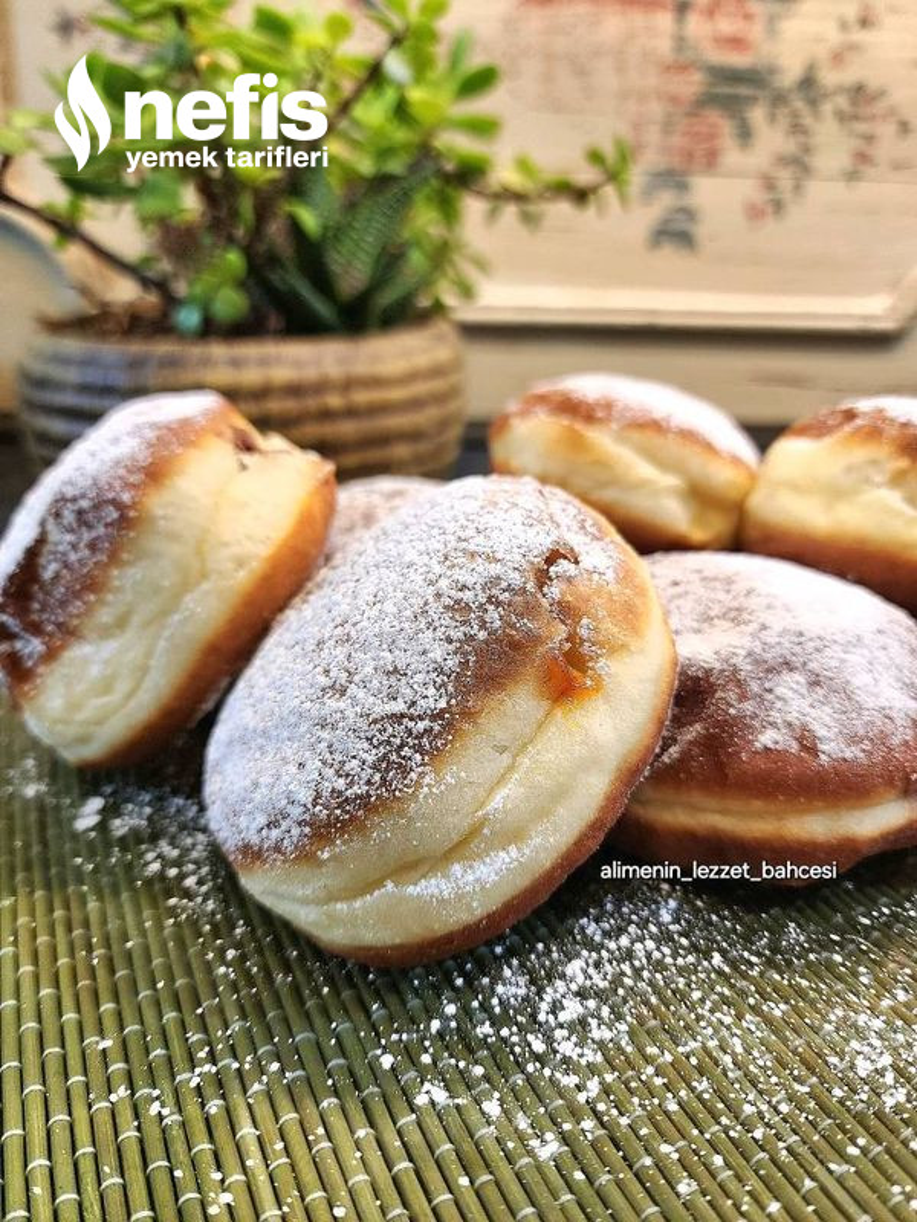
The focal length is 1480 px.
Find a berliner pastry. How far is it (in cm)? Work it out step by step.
Position in the image: (443, 724)
Edge pixels: (278, 912), (609, 527)
Span in the image = sqrt((609 - 278)^2 + (912 - 527)^2) = 508 px
Physical span ≈ 8.3 cm
Distance from the camera = focal length * physical span / span in the image = 1480 * 8.3 / 508 = 24.2 cm
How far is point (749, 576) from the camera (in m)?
0.278
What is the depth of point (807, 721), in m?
0.254
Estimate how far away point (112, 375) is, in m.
0.350
